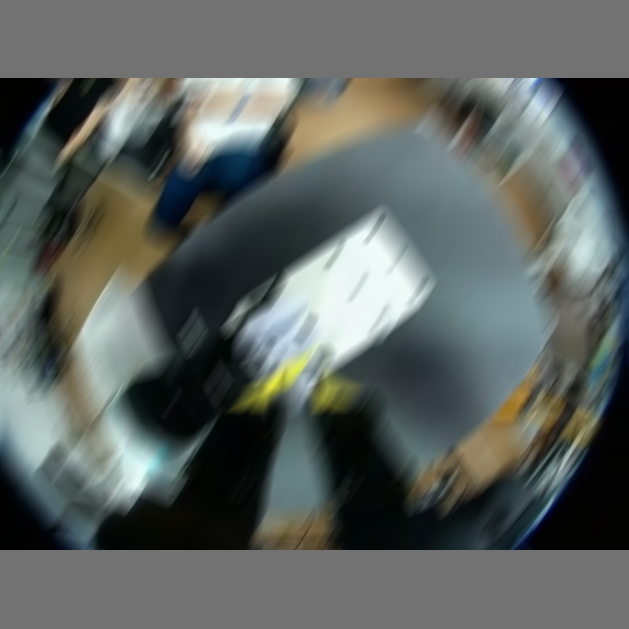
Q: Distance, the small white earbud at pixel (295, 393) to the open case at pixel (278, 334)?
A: 4.7 centimetres.
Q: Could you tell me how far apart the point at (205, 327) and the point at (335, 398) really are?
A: 30.9 centimetres.
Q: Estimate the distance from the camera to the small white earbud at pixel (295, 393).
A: 10.4 centimetres.
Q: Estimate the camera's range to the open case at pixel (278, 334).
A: 14.0 centimetres.
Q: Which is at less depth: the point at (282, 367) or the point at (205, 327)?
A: The point at (282, 367).
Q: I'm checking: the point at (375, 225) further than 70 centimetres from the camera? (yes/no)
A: No.
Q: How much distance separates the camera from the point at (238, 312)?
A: 32.7 centimetres.
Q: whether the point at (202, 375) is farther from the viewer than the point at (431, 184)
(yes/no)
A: No.
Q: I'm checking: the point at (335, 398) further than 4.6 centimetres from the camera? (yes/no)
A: Yes.
